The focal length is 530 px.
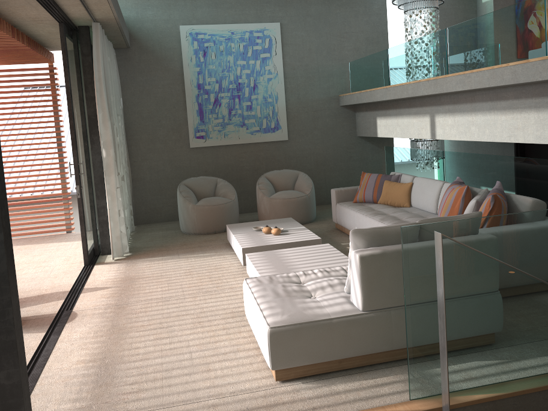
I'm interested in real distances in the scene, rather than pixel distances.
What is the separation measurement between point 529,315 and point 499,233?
1.76 ft

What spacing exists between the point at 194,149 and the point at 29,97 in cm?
275

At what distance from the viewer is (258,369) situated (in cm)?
353

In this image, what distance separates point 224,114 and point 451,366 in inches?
266

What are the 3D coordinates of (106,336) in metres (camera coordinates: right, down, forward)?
(-1.31, 1.03, 4.28)

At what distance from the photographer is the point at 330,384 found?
327 centimetres

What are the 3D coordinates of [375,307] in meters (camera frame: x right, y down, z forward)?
(0.64, 0.63, 3.36)

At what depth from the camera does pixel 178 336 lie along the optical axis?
13.7ft

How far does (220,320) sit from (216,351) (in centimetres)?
59

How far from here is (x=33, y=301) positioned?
5397mm

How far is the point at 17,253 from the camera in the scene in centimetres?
766

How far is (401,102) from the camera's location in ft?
25.3

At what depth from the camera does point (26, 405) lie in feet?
9.26

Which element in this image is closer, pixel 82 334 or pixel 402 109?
pixel 82 334

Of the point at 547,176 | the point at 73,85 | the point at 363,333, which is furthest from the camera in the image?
the point at 73,85

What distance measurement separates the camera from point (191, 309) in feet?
15.6

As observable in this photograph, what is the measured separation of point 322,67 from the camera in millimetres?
9335

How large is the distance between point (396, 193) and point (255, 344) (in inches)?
138

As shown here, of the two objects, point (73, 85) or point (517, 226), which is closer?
point (517, 226)

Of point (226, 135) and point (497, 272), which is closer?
point (497, 272)

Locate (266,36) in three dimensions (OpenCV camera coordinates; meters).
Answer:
(-0.13, -2.93, 9.02)

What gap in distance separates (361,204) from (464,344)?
4.15 m

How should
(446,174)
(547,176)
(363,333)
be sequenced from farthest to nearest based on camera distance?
(446,174) → (547,176) → (363,333)
